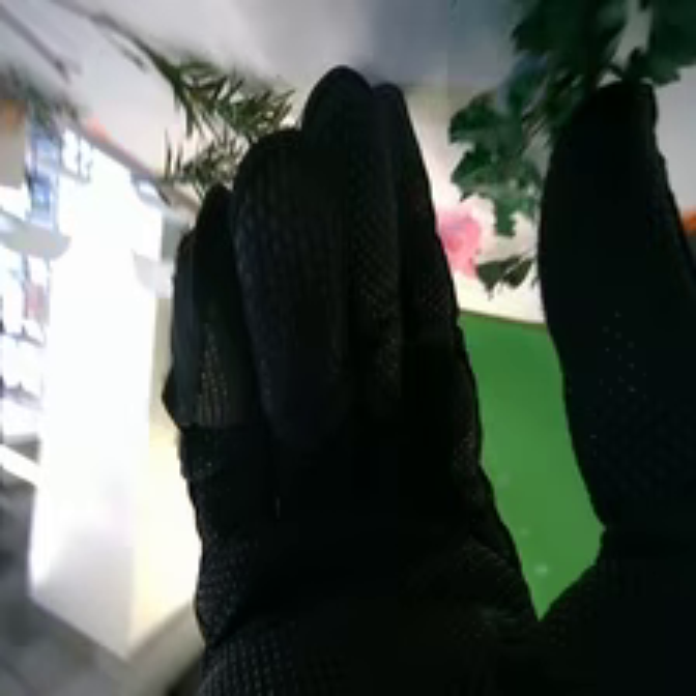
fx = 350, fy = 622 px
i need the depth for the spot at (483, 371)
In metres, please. approximately 1.17 m
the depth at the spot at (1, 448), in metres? approximately 3.15 m
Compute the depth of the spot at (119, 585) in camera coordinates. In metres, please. approximately 2.49 m
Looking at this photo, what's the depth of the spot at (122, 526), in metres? approximately 2.49 m
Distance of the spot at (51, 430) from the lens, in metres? approximately 2.61 m
